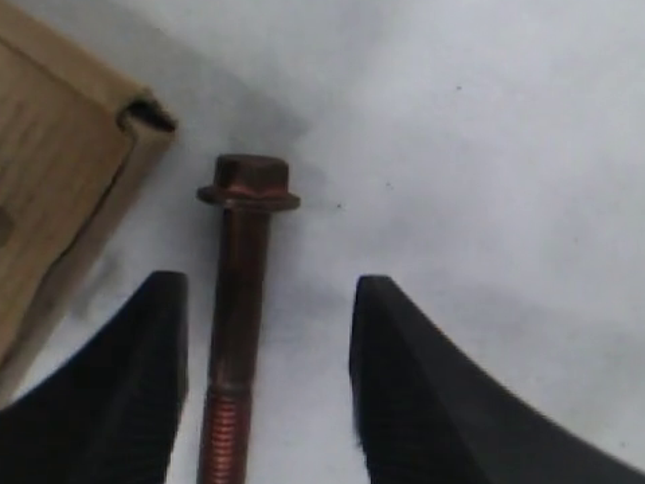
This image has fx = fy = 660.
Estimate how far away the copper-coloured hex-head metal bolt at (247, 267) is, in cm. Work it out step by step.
True size ≈ 5.9 cm
Edge pixels: (247, 448), (248, 155)
Apparent size = sqrt((248 - 247)^2 + (448 - 155)^2) = 293 px
Distance from the camera = focal length * true size / apparent size = 660 * 5.9 / 293 = 13.3 cm
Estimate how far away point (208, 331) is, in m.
0.140
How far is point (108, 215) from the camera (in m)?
0.140
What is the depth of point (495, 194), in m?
0.138
